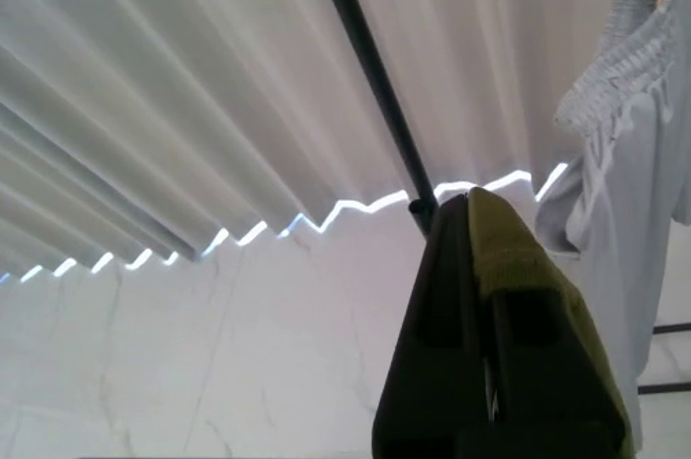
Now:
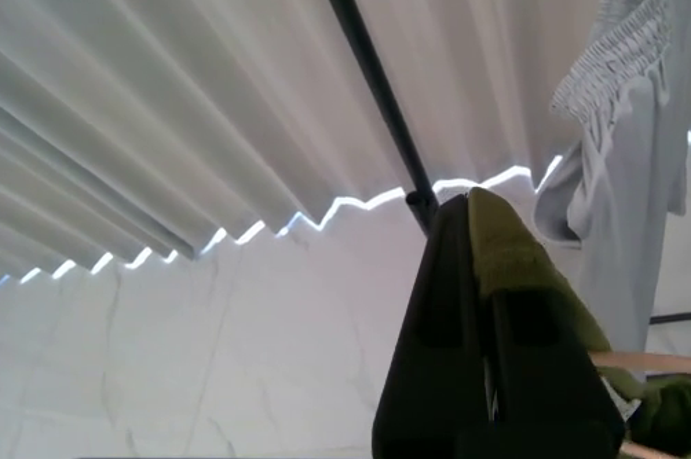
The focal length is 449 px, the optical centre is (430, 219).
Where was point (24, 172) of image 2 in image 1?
[27, 170]
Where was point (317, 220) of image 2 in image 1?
[318, 222]
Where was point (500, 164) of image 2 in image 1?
[502, 168]
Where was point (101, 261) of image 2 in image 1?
[101, 261]
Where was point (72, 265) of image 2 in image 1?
[73, 264]
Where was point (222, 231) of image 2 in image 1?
[223, 232]
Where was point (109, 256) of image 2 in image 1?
[109, 256]
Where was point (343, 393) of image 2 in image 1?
[342, 398]
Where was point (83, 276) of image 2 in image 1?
[83, 276]
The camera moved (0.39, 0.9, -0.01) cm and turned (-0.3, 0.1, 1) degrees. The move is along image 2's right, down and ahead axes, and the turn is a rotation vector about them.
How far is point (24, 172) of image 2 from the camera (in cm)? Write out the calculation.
Same point in image 1: (27, 170)
Lens distortion: small
Without the rotation = (27, 170) rotated by (0.3, -0.1, -1) degrees = (25, 175)
Parallax in y = 175 − 172 = 3 px, too small to triangulate
Depth by eye ≈ 138.1 cm
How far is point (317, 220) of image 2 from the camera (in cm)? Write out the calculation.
Same point in image 1: (318, 222)
Lens distortion: small
Without the rotation = (318, 222) rotated by (0.3, -0.1, -1) degrees = (317, 222)
Parallax in y = 222 − 220 = 2 px, too small to triangulate
Depth by eye ≈ 164.3 cm
